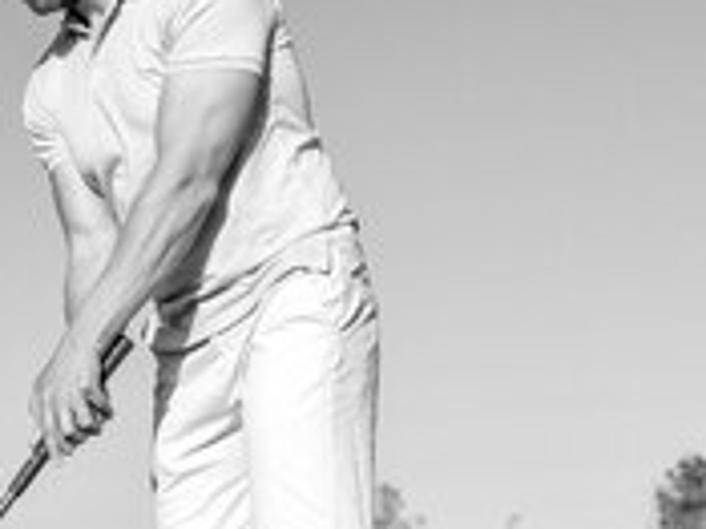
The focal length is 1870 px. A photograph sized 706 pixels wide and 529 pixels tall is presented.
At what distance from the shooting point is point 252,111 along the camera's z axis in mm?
4900

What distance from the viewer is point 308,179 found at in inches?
200

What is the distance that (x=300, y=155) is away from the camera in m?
5.11

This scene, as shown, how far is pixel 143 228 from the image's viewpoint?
4.72 m

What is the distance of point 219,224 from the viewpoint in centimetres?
499

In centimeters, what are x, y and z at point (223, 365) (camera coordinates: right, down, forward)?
(-35, 27, 507)

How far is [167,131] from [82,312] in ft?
1.68

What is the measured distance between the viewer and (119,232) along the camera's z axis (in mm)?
4979

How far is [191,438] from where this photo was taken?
5.19 m

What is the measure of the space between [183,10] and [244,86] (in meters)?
0.30

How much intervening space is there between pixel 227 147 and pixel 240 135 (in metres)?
0.07

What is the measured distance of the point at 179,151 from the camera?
4.77 metres

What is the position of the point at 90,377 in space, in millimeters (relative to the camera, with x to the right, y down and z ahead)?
(-661, 283, 4691)

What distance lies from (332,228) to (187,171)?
0.47m

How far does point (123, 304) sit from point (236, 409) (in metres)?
0.62

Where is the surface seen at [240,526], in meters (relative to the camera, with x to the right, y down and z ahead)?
(-0.31, 0.73, 5.16)

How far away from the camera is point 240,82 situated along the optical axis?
4.85 metres
